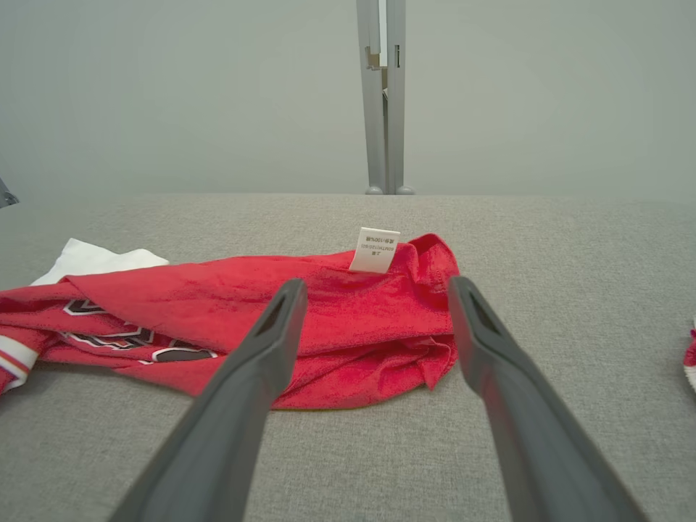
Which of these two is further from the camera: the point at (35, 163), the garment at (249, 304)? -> point at (35, 163)
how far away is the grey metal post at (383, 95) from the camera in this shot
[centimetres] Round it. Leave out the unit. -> 66
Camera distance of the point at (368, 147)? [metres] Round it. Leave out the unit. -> 0.72
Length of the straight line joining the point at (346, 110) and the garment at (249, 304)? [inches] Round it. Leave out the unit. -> 22
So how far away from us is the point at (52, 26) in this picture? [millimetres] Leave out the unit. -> 681
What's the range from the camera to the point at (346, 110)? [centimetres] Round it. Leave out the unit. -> 68
